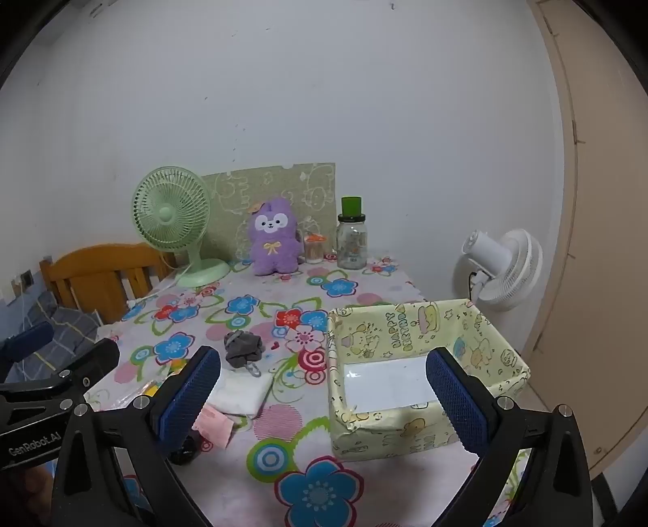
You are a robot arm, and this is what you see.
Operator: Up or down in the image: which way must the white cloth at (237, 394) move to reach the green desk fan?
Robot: up
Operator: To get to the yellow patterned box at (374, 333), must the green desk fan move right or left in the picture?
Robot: right
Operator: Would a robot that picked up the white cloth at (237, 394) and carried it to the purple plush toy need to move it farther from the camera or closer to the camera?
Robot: farther
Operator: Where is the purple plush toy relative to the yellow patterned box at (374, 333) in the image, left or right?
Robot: left
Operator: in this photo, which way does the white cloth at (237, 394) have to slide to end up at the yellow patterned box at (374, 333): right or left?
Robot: right
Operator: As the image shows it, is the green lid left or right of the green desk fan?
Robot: right
